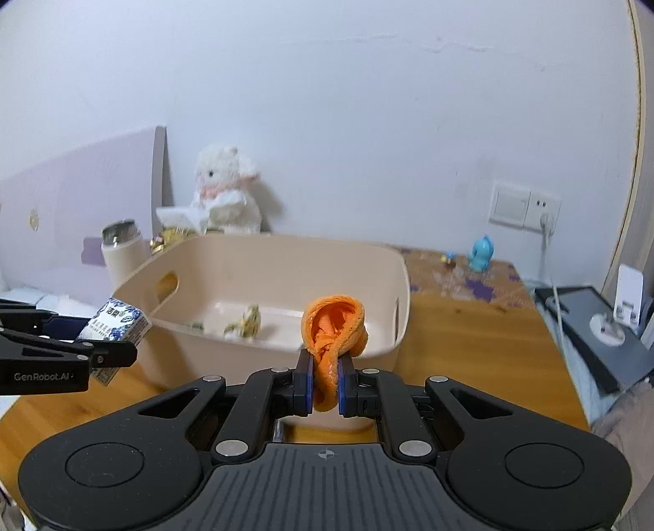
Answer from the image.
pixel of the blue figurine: 480,254
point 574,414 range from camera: 10 inches
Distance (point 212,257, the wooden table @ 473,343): 15 inches
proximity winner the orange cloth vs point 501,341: the orange cloth
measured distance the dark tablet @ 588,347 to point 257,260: 24 inches
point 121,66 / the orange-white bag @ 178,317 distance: not in frame
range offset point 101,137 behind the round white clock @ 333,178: not in frame
